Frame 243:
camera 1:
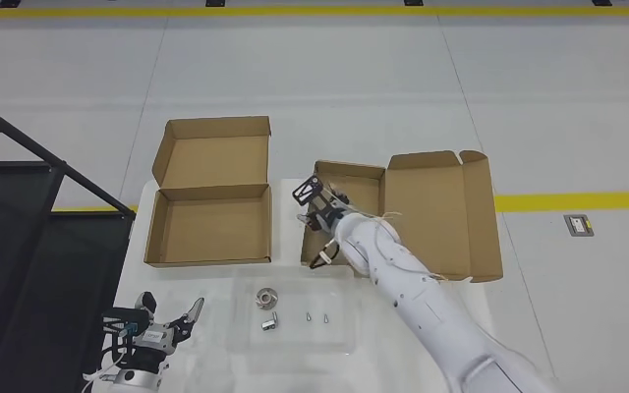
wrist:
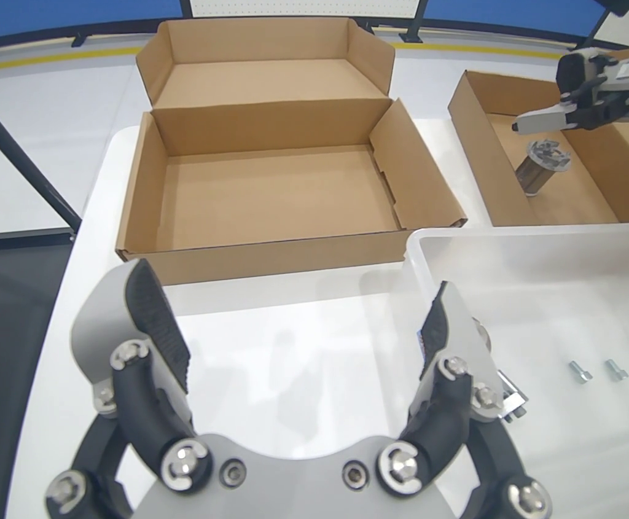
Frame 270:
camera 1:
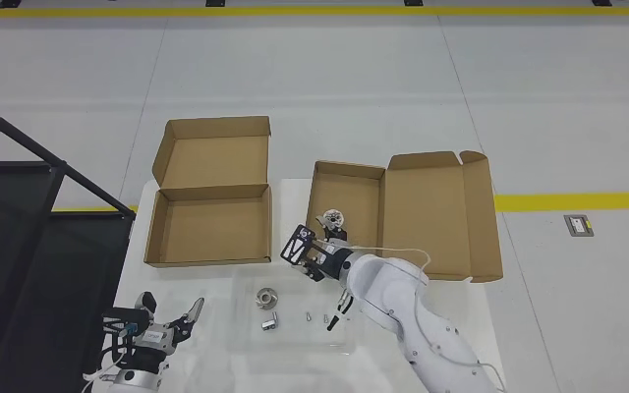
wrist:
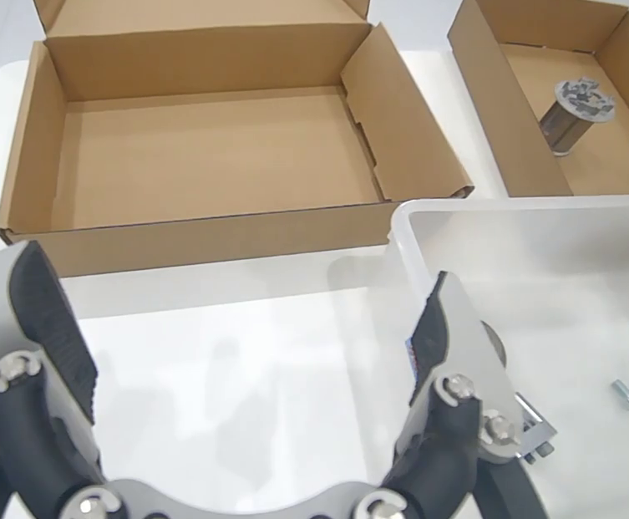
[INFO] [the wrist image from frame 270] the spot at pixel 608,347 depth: 357 mm
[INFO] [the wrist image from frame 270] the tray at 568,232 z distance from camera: 321 mm
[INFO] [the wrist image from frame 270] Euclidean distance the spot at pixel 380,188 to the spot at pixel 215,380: 221 mm
